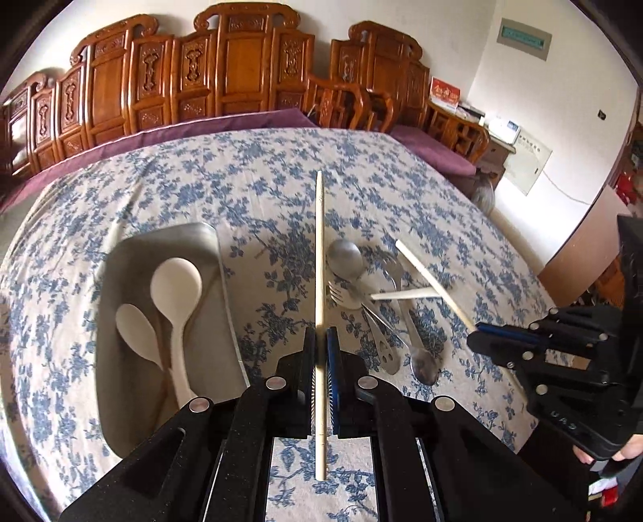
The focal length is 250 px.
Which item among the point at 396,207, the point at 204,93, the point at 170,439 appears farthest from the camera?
the point at 204,93

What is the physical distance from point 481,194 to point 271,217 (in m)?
1.711

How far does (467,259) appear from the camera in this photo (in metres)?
0.353

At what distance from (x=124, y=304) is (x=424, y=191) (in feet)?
1.772

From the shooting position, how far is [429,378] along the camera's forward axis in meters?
0.217

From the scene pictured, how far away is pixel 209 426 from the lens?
6.0 cm

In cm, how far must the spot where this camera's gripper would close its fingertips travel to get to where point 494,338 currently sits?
11.8

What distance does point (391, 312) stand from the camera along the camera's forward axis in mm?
263

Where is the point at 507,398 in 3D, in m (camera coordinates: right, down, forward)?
(0.226, 0.152, 0.207)

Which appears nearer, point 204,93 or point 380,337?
point 380,337

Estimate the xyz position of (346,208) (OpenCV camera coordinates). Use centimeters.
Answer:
(3.9, -10.0, 37.3)

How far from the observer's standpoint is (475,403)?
0.665ft

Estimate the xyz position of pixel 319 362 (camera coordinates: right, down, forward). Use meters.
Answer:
(-0.001, 0.041, 0.109)

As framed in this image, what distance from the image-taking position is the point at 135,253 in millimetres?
208

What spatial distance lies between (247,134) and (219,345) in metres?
0.522

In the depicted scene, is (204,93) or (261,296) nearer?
(261,296)

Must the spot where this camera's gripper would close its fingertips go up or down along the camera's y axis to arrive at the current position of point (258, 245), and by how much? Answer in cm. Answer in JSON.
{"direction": "up", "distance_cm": 6.9}

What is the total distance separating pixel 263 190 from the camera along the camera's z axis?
1.210 feet

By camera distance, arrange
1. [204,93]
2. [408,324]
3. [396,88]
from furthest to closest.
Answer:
[396,88] > [204,93] > [408,324]

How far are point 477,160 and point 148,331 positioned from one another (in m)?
1.512

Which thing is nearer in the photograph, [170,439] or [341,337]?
[170,439]

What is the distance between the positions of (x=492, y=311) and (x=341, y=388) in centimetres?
32.1

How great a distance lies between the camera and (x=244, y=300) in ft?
0.795

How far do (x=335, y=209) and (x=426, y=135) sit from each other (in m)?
1.267

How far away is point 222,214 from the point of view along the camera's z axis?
12.53 inches

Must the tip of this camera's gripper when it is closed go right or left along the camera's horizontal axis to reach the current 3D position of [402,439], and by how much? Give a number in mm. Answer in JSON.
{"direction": "right", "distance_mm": 22}

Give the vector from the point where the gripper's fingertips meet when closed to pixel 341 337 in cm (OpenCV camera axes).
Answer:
(2.0, 2.7, 10.5)
